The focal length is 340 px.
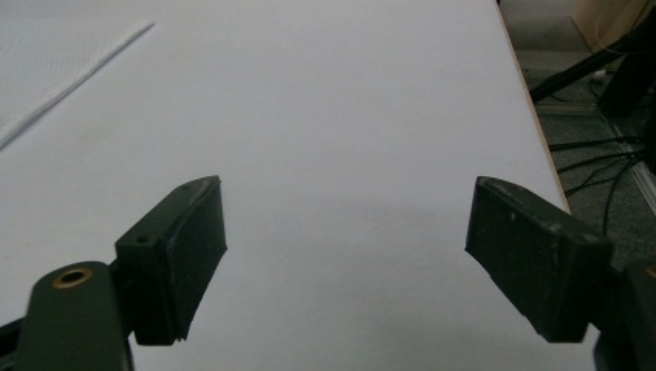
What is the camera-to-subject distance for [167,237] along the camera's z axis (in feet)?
0.222

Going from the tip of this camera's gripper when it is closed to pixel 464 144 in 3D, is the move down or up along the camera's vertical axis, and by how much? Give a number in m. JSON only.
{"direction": "up", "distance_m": 0.030}

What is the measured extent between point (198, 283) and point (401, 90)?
20.2 cm

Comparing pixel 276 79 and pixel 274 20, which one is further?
pixel 274 20

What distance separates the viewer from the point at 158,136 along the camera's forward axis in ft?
0.763

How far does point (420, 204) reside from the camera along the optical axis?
17.0 cm

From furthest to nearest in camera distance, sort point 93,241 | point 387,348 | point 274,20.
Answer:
point 274,20 → point 93,241 → point 387,348

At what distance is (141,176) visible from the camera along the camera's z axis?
20.5 cm

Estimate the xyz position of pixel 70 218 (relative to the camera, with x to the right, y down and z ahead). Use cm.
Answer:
(-14.5, 1.9, 18.8)

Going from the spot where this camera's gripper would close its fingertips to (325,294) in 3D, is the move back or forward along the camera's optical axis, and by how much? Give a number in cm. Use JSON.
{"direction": "forward", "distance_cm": 3.0}

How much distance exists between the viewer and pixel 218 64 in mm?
299

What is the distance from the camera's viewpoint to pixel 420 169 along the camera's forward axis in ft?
0.611

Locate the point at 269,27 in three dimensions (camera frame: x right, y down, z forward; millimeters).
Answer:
(-59, -163, 344)

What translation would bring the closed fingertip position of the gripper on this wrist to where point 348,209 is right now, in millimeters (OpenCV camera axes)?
(2, 6, 60)

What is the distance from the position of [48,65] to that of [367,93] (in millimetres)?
330

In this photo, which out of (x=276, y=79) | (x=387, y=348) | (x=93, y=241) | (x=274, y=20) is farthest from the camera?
(x=274, y=20)

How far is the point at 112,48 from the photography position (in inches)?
13.83

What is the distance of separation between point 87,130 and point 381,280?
0.240 metres

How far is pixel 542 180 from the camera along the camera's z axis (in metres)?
0.174

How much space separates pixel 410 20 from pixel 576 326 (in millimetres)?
315

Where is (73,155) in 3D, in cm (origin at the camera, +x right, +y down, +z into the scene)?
(-17.4, -2.0, 22.8)

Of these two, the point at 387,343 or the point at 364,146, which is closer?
the point at 387,343

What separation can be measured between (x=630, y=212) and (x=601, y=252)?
1097 mm

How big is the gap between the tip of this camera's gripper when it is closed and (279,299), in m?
0.060

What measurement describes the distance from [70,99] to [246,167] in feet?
0.658

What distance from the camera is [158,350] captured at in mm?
135

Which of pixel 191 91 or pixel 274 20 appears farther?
pixel 274 20
